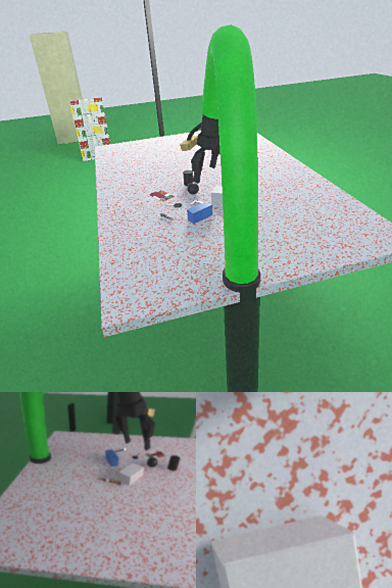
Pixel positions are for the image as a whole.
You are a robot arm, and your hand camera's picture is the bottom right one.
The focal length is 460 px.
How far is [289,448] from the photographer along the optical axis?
20.4 centimetres

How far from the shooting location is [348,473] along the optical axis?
0.699ft

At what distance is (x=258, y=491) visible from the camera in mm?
202

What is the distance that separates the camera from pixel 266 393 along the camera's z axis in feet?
0.648
